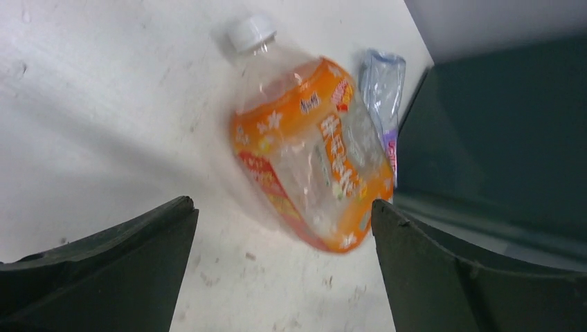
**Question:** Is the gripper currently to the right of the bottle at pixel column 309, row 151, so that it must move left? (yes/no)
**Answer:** no

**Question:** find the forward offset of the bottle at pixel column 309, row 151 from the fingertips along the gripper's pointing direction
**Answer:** ~6.1 centimeters

